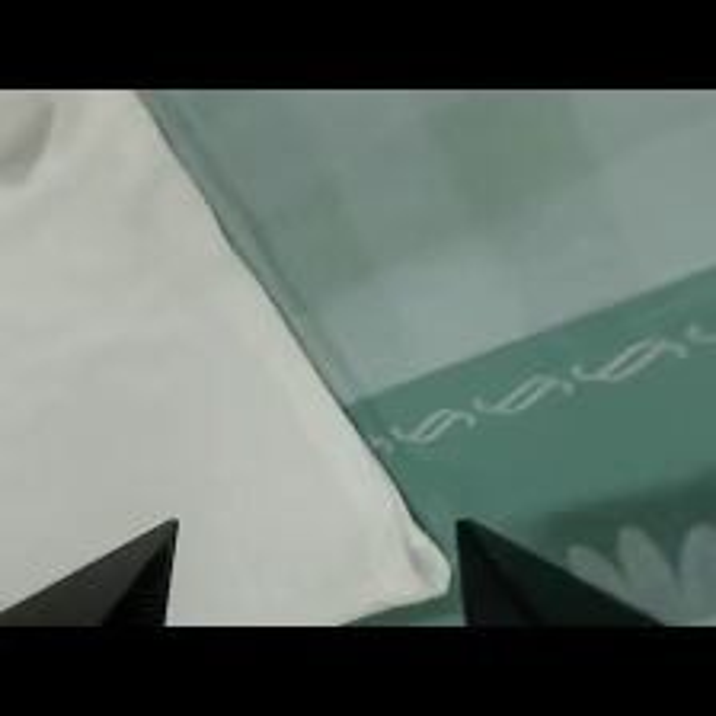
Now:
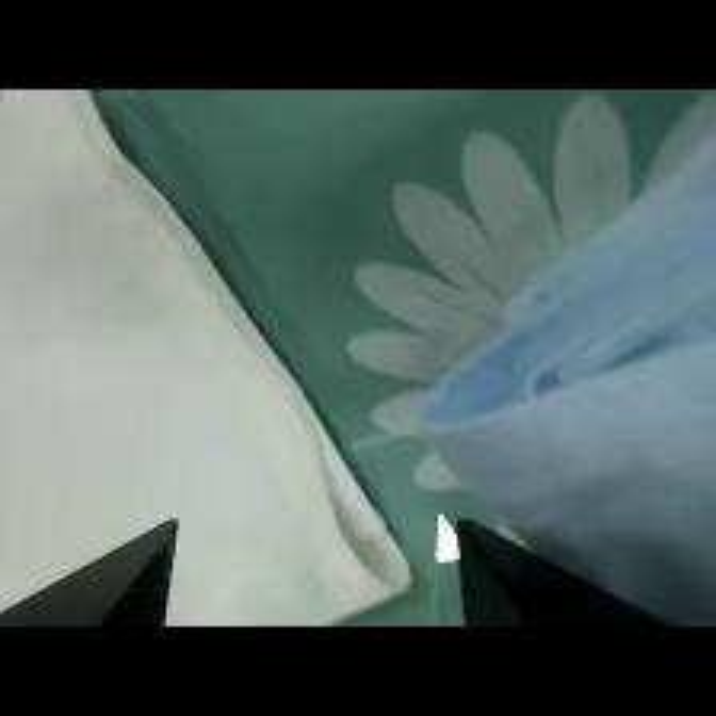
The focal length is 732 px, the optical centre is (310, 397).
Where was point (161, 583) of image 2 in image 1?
on the gripper
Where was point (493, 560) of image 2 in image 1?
on the gripper
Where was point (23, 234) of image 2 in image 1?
[260, 495]
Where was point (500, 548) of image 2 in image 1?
on the gripper
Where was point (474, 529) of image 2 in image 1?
on the gripper
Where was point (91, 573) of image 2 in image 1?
on the gripper
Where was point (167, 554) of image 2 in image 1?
on the gripper
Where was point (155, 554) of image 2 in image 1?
on the gripper
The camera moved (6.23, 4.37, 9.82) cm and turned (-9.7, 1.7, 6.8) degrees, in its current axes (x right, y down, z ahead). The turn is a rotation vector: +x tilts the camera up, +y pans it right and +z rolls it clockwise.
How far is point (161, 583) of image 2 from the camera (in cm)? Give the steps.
Same point in image 1: it moves with the camera, so can't triangulate
Estimated depth: about 18.0 cm
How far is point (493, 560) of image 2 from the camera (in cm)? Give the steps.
Same point in image 1: it moves with the camera, so can't triangulate
Estimated depth: about 16.8 cm
